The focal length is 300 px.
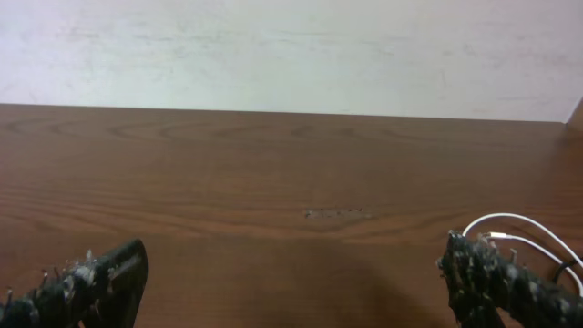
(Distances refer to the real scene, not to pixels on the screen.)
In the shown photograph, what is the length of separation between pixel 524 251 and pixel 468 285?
0.32 m

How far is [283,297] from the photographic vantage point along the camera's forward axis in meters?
0.27

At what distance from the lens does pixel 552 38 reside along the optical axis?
0.52 m

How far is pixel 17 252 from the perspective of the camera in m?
0.30

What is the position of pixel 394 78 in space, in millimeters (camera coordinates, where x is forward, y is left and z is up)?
(564, -203, 160)

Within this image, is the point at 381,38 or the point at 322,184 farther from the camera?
the point at 381,38

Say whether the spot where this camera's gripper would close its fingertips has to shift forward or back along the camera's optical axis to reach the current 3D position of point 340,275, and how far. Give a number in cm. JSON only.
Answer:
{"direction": "forward", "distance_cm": 19.1}

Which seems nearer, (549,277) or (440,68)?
(549,277)

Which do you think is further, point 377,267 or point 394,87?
point 394,87

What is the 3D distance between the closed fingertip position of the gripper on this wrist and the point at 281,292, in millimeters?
194

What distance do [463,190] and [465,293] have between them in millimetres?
373

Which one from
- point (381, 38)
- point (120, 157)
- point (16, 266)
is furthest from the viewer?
point (381, 38)

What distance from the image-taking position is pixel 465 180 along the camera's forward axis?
423 millimetres

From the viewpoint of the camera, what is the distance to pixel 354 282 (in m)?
0.28

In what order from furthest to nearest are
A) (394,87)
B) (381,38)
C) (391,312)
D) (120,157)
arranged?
(394,87) > (381,38) > (120,157) > (391,312)

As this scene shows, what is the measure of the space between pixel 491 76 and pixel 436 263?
17.27 inches

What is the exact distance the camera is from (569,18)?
1.656ft

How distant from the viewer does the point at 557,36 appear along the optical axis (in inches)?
20.43

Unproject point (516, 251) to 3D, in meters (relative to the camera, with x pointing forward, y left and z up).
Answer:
(0.316, -0.245, -0.095)

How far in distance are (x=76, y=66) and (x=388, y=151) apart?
61.5 cm

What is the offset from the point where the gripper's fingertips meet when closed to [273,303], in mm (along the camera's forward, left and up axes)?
(165, 13, -90)

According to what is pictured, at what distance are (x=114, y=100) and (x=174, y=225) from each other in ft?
1.35

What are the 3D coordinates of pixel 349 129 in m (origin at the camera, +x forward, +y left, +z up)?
(0.548, -0.112, 0.061)

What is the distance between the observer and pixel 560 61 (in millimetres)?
539

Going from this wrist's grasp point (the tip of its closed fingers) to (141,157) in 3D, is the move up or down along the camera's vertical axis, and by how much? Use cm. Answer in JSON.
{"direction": "up", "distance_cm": 4.3}

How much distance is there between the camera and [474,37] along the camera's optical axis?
52.3 centimetres

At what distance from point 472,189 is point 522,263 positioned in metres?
0.12
